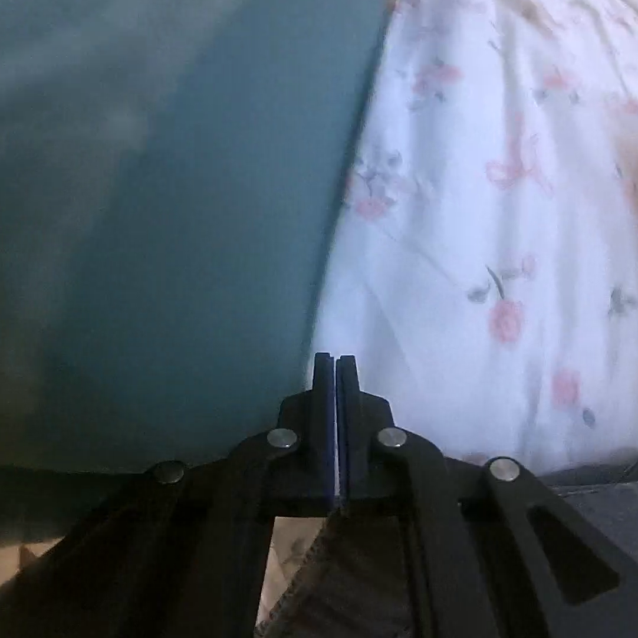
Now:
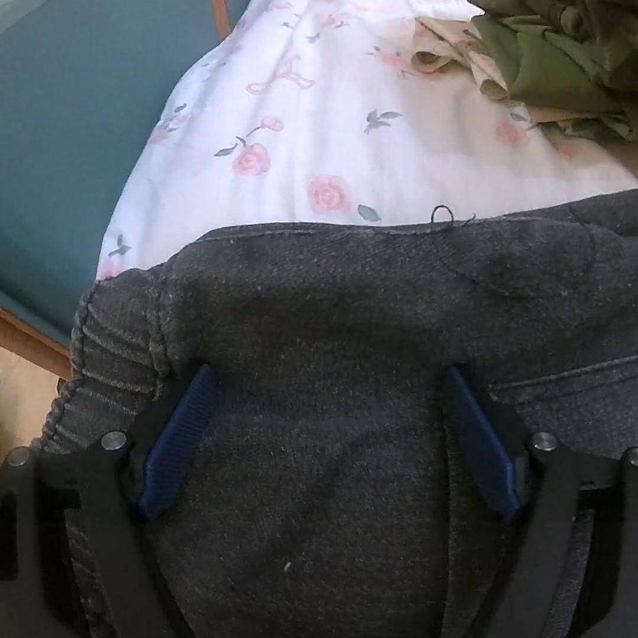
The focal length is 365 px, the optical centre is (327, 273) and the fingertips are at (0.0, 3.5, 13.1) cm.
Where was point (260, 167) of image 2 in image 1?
[518, 339]
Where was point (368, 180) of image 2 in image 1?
[599, 384]
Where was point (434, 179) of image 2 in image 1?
out of view
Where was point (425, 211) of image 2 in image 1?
[624, 424]
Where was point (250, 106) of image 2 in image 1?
[496, 211]
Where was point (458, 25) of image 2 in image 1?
out of view
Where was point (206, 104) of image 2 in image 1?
[441, 182]
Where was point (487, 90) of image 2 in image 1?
out of view
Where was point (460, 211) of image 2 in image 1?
out of view
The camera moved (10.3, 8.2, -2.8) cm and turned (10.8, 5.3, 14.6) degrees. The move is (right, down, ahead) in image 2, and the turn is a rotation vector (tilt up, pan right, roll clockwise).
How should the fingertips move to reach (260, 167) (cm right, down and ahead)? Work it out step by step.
In image 1: (518, 339)
Lens distortion: too large to triangulate
Depth by eye ≈ 16.3 cm
Right of the camera ≈ -3.1 cm
Down from the camera ≈ -4.9 cm
From the fingertips = (right, down, depth) − fingertips = (-3.1, -4.9, 16.3) − (0.0, 3.5, 13.1) = (-3.1, -8.4, 3.2) cm
Between the fingers? no
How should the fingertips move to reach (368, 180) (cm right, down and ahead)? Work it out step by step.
In image 1: (599, 384)
Lens distortion: too large to triangulate
Depth by eye ≈ 15.4 cm
Right of the camera = (x − centre x) × depth ÷ focal length = (368 − 327) × 15.4 ÷ 365 = 1.7 cm
Down from the camera = (y − centre y) × depth ÷ focal length = (180 − 273) × 15.4 ÷ 365 = -3.9 cm
From the fingertips = (right, down, depth) − fingertips = (1.7, -3.9, 15.4) − (0.0, 3.5, 13.1) = (1.7, -7.4, 2.3) cm
Between the fingers? no
